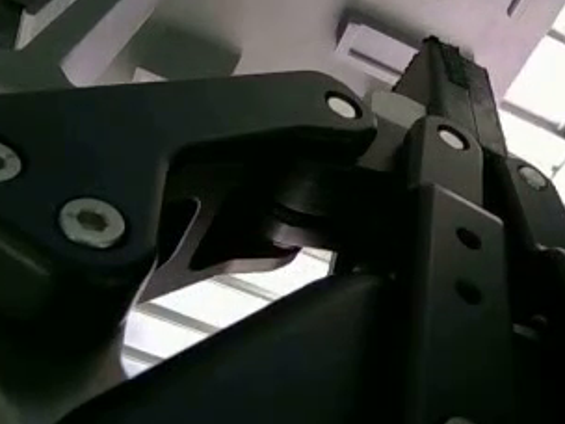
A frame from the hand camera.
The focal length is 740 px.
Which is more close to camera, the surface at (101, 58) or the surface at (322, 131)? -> Going with the surface at (322, 131).
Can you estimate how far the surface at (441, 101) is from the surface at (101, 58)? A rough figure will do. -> Somewhere around 122 millimetres.
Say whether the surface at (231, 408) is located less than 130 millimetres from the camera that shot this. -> yep
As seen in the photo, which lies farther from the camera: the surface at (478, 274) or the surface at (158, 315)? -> It's the surface at (158, 315).
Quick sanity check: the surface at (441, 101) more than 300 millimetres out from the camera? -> nope
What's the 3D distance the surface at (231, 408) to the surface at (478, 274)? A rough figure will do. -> Somewhere around 36 millimetres.
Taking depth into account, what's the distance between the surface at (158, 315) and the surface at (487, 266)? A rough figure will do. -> I get 347 millimetres.
